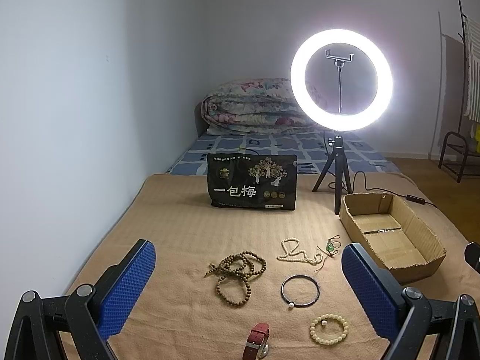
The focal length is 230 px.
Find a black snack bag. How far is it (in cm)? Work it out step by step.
Position in the image: (263, 181)
Edge pixels: (207, 180), (296, 182)
Size in the image = √((296 - 207)² + (182 - 180)²) = 89 px
Physical size ≈ 23.1 cm
Distance = focal length × physical size / size in the image = 230 × 23.1 / 89 = 59.7 cm
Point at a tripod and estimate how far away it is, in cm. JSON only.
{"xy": [338, 154], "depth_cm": 56.7}
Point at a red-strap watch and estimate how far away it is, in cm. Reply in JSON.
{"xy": [256, 348], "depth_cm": 22.7}
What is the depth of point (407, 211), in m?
0.45
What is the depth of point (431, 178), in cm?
140.5
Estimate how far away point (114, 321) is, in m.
0.06
